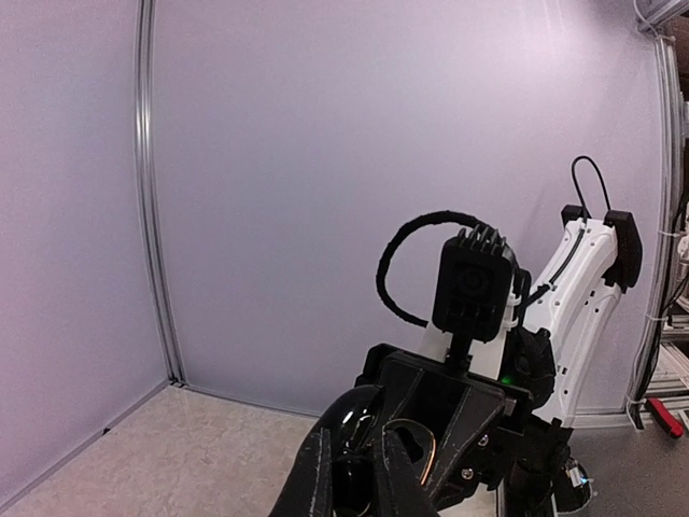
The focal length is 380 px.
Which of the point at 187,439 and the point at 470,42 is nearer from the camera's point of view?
the point at 470,42

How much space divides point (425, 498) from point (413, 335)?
0.628 m

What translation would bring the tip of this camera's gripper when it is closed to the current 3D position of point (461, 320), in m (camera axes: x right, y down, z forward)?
(0.056, -0.020, 0.087)

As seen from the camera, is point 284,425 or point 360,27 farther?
point 284,425

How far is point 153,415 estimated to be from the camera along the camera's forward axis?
26.30 inches

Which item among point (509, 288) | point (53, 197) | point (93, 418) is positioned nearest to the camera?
point (509, 288)

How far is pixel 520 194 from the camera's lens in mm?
567

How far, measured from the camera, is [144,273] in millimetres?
778

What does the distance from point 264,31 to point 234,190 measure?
315mm

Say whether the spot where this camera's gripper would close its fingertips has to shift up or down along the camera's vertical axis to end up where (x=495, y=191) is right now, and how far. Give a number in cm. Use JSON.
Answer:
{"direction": "up", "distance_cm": 16.1}

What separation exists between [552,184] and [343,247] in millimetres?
375

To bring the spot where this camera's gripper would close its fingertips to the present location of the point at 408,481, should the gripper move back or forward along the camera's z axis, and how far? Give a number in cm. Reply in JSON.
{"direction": "back", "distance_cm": 2.7}

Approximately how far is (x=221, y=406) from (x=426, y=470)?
0.703 meters

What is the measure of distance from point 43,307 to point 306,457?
683 millimetres

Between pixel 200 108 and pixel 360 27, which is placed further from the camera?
pixel 200 108

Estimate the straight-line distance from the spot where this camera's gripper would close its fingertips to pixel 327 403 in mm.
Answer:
714

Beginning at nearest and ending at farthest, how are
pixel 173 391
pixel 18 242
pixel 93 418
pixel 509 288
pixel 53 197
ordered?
pixel 509 288
pixel 18 242
pixel 53 197
pixel 93 418
pixel 173 391

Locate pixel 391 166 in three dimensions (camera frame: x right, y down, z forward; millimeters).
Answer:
(76, -154, 618)

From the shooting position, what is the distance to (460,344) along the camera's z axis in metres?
0.195

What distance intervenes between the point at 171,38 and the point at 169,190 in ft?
1.123

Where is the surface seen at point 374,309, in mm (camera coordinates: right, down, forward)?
(51, 91, 685)

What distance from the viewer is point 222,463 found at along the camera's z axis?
0.551 meters

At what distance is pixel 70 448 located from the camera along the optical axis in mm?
532

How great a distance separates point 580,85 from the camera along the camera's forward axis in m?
0.495

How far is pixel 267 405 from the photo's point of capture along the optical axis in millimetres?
797

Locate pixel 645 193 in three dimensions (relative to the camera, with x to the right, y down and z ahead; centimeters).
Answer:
(50.9, -11.2, 50.0)

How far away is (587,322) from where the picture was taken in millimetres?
387
